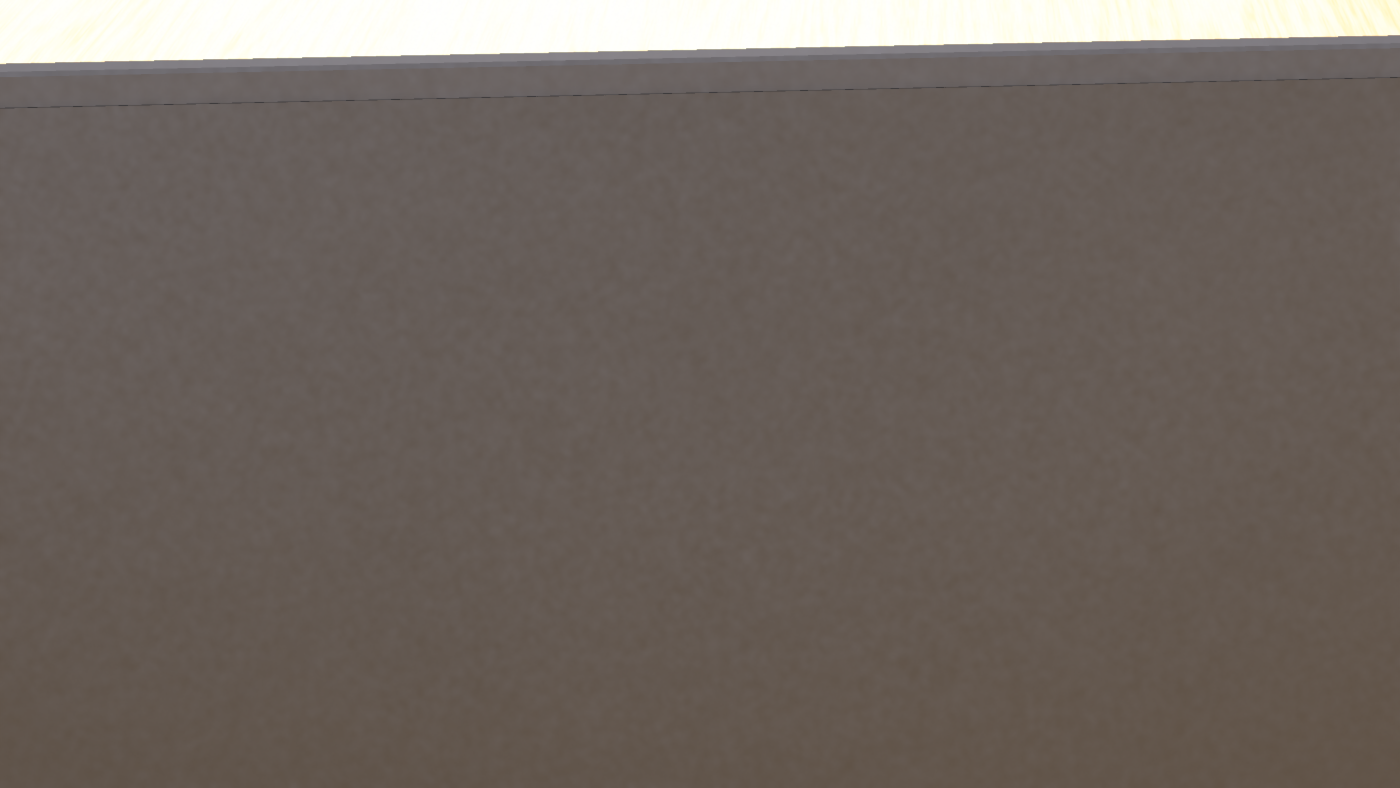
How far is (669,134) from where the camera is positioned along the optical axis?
67.0cm

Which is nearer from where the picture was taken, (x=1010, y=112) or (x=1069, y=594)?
(x=1010, y=112)

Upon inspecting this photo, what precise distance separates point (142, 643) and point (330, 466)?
0.076 metres

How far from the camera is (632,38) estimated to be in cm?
208.4

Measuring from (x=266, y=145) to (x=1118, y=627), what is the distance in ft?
0.919

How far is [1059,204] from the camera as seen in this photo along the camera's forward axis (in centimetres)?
69.2

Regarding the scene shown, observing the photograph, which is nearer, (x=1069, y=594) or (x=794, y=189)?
(x=794, y=189)

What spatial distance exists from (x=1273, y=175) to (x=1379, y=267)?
4.3 centimetres

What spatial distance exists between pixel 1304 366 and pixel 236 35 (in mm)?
1476

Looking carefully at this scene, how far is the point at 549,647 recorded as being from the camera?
29.06 inches

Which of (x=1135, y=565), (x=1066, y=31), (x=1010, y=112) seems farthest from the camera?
(x=1066, y=31)

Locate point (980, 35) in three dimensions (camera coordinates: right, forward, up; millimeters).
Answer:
(224, 2105, 287)

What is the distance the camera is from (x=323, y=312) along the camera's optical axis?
26.88 inches

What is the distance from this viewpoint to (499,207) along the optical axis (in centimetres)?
67.5

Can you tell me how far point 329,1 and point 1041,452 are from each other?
151.4 centimetres

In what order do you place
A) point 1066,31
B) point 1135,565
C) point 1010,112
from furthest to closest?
1. point 1066,31
2. point 1135,565
3. point 1010,112

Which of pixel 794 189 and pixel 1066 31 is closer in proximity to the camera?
pixel 794 189

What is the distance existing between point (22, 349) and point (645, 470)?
16.7 centimetres

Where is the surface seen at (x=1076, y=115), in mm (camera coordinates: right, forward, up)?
(97, 680, 72)

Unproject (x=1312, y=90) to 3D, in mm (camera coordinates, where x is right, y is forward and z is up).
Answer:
(159, 685, 79)

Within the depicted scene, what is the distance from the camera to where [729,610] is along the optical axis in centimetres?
73.9

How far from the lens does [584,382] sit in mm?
701

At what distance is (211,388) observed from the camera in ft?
2.262
